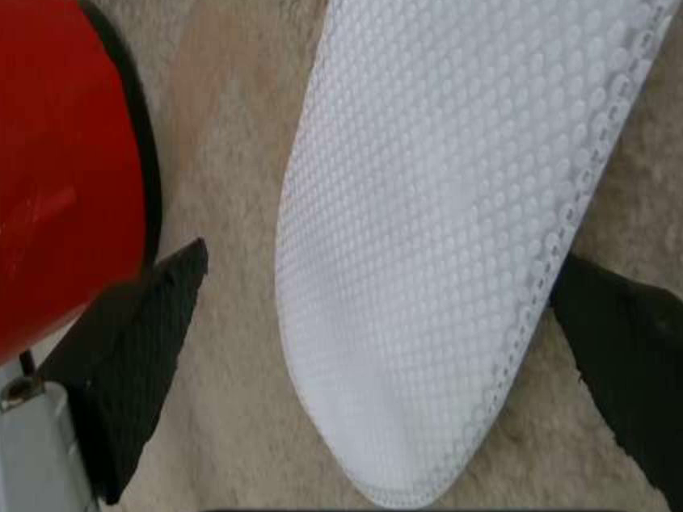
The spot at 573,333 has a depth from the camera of 10.1 cm.
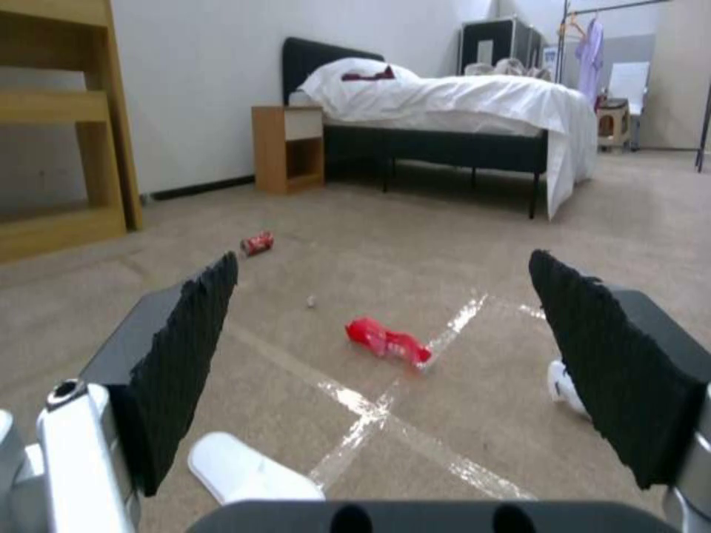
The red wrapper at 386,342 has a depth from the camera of 87.6 cm.
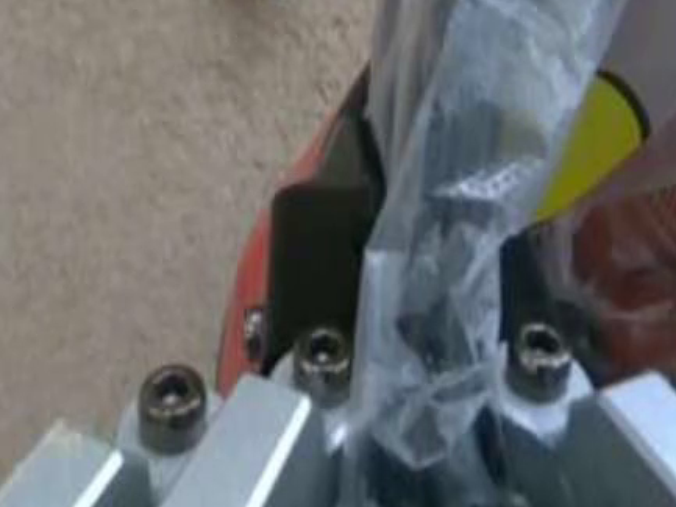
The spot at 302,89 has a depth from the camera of 46.9 cm.
